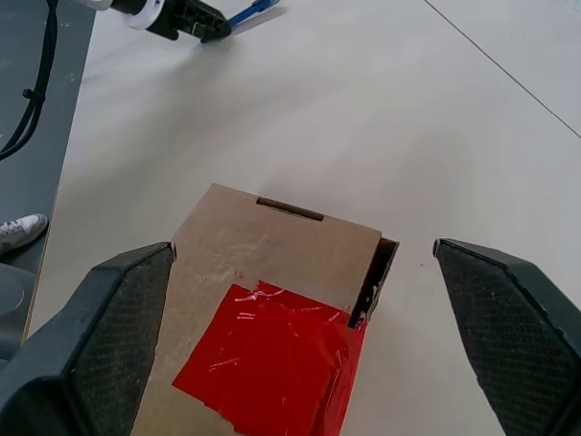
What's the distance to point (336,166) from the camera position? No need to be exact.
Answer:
27 centimeters
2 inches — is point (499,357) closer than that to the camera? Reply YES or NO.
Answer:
NO
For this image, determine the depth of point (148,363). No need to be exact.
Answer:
8 centimeters
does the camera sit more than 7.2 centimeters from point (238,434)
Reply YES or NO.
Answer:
YES
